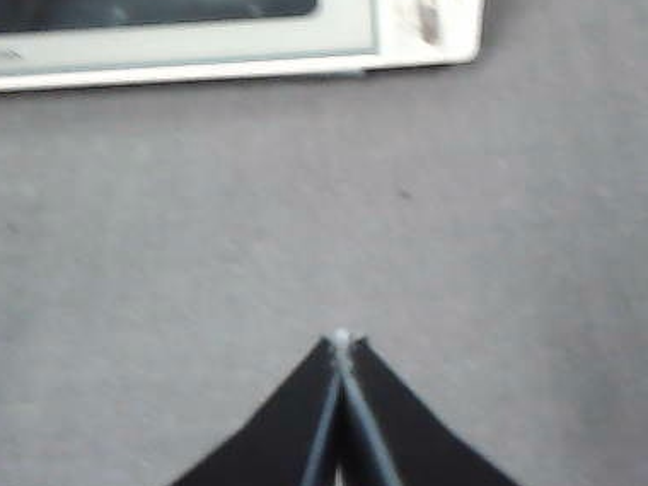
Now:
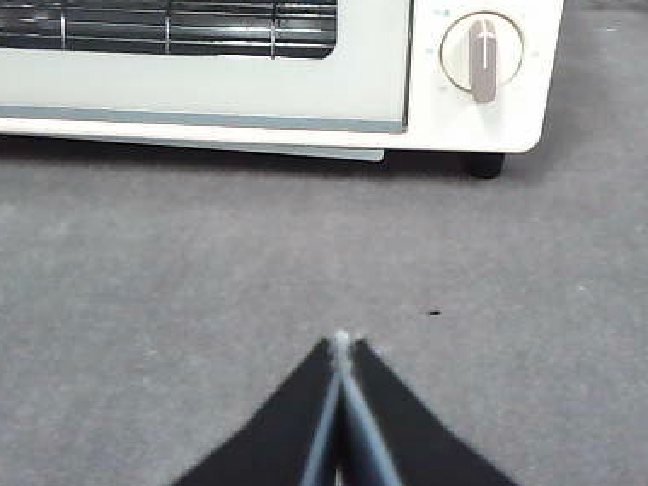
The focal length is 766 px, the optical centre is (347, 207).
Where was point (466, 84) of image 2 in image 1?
[418, 26]
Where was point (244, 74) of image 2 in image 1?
[254, 30]
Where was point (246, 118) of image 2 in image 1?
[259, 56]
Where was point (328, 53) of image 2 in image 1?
[313, 11]
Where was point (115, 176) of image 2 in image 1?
[168, 99]
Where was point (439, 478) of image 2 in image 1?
on the gripper
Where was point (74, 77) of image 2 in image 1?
[129, 43]
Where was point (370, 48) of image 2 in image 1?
[345, 6]
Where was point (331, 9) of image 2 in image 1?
out of view
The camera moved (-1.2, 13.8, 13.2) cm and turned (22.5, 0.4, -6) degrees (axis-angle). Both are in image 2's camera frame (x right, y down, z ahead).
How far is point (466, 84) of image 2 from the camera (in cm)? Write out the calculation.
Match in image 1: (418, 26)
Lens distortion: small
With the camera's turn undone = (418, 26) rotated by (-22.5, -0.4, 6) degrees = (414, 339)
Disparity in y = 339 − 84 = 255 px
Pixels from centre = 339 − 207 = 132 px
Depth = (focal length × move down − pixels from centre × move ahead) / disparity = (766 × 13.8 − 132 × 13.2) / 255 = (10570.8 − 1742.4) / 255 = 8828.4 / 255 = 34.6 cm
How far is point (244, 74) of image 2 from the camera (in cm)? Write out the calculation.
Match in image 1: (254, 30)
Lens distortion: small
With the camera's turn undone = (254, 30) rotated by (-22.5, -0.4, 6) degrees = (253, 325)
Disparity in y = 325 − 74 = 251 px
Pixels from centre = 325 − 207 = 118 px
Depth = (focal length × move down − pixels from centre × move ahead) / disparity = (766 × 13.8 − 118 × 13.2) / 251 = (10570.8 − 1557.6) / 251 = 9013.2 / 251 = 35.9 cm
